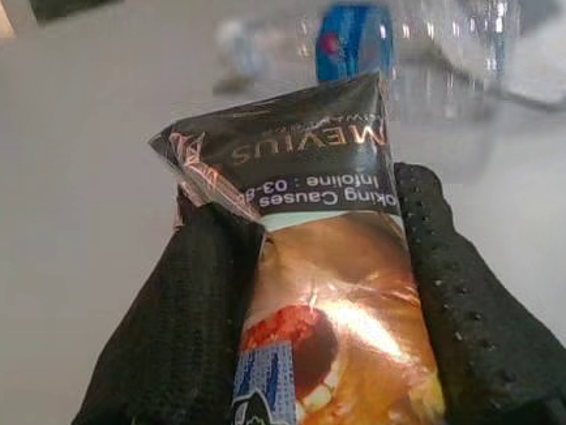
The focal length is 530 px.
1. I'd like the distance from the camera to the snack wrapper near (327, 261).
About 7.4 centimeters.
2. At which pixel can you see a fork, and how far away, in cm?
This image doesn't seem to have a fork in it.
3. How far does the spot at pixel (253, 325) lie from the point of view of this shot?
Close to 7.1 centimeters.
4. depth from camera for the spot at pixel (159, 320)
The depth is 6.7 centimeters.
